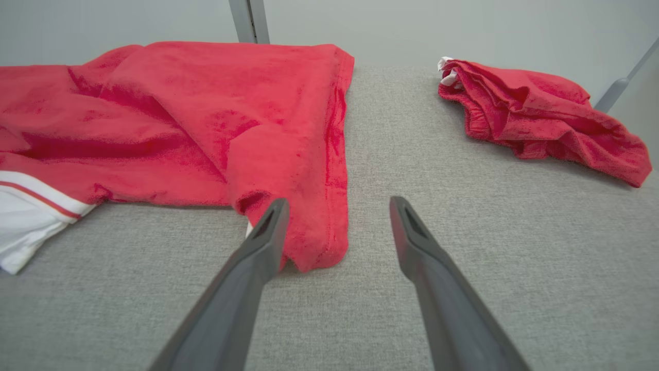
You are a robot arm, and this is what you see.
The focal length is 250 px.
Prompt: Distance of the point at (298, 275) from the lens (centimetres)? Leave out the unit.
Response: 15.5

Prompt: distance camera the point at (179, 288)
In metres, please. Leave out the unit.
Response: 0.150

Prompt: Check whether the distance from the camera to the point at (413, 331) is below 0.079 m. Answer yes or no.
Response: no

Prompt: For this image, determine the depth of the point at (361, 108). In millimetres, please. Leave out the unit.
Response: 267

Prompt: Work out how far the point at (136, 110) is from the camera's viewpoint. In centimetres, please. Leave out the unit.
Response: 21.1

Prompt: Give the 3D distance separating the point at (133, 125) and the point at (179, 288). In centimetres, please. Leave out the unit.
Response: 13.8

